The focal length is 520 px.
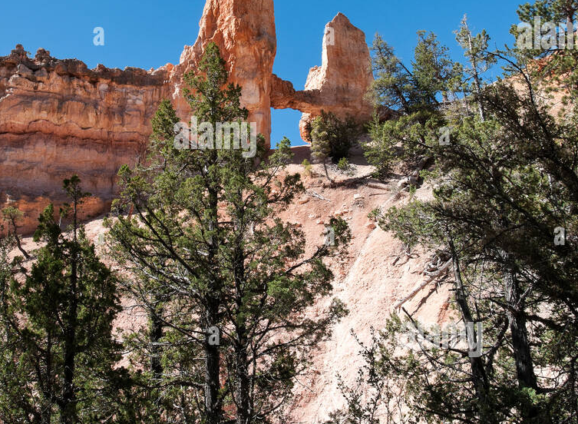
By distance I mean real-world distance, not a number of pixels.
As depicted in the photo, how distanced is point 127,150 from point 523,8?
107 feet

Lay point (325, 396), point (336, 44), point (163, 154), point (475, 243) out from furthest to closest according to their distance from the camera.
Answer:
point (336, 44) > point (325, 396) > point (163, 154) > point (475, 243)

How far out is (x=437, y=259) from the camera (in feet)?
48.2

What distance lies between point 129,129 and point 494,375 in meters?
35.4

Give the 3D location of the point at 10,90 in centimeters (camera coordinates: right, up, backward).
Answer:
(-2163, 944, -3754)

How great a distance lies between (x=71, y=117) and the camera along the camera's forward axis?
38.6m

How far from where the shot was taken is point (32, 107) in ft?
123

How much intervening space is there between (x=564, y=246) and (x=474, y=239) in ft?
4.32

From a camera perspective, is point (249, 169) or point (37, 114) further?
point (37, 114)

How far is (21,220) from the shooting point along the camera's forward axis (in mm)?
33362

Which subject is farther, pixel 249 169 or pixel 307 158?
pixel 307 158

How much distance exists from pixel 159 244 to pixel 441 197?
563 cm

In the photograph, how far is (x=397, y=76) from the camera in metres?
35.1

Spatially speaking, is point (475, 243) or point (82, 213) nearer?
point (475, 243)

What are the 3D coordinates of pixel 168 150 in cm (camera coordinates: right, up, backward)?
(-277, 140, -1165)

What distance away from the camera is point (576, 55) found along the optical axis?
12.4 meters

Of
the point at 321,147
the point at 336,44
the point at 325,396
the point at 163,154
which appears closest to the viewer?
the point at 163,154

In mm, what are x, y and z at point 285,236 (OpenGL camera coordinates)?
(-97, -477, -10883)

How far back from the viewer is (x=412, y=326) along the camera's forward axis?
1526 cm

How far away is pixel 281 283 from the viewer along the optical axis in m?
10.2

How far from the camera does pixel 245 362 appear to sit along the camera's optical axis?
1065 centimetres

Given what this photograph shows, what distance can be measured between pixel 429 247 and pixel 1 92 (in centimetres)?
3853

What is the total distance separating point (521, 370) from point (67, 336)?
30.1ft
